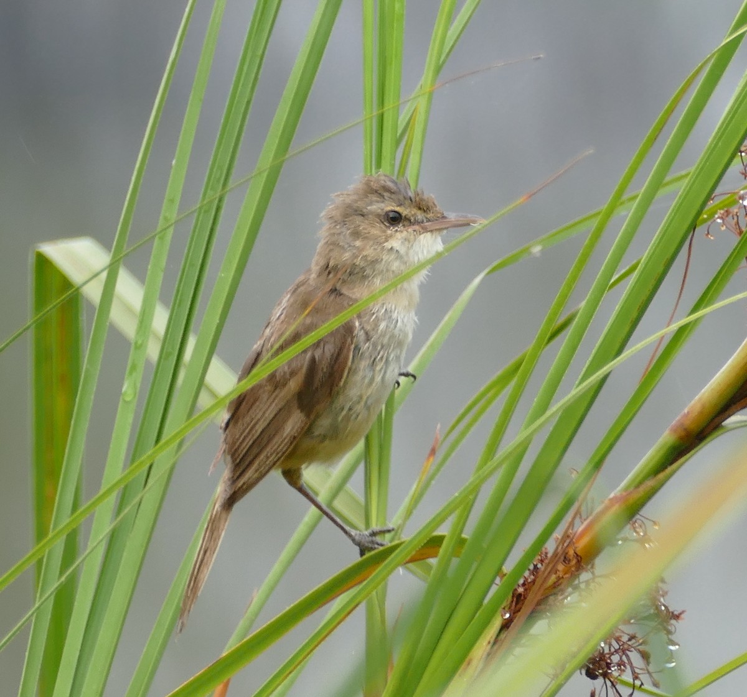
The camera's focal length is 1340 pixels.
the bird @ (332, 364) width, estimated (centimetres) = 4.9
